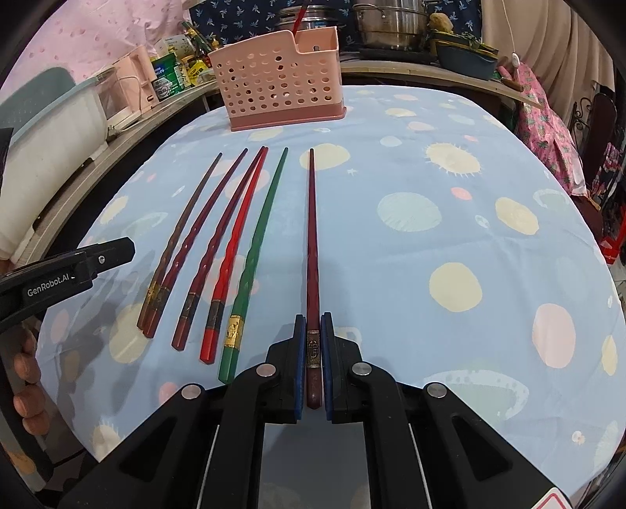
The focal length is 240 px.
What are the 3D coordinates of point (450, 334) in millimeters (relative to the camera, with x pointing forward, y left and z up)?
(111, -73, -38)

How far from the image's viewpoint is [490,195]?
0.554 feet

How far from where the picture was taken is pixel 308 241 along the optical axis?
0.164 m

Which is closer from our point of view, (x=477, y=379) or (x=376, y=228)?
(x=477, y=379)

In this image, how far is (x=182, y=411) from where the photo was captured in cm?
5.4

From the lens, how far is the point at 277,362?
0.086 metres

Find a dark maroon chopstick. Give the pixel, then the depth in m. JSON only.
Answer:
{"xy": [312, 235], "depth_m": 0.167}

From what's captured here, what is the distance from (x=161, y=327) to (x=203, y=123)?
0.460 metres

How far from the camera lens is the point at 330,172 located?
21.2cm

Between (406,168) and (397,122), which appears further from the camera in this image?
(397,122)

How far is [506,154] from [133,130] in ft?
2.168

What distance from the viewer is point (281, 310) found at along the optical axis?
13.7cm

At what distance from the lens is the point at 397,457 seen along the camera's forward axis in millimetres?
41

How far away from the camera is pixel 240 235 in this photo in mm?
178

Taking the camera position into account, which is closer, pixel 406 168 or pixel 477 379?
pixel 477 379

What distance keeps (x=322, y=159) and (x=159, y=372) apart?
230mm

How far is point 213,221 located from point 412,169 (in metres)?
0.187

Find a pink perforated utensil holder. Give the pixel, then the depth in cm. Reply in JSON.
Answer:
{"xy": [280, 84], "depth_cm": 26.4}

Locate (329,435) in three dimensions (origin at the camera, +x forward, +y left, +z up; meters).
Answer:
(0.092, -0.007, -0.080)
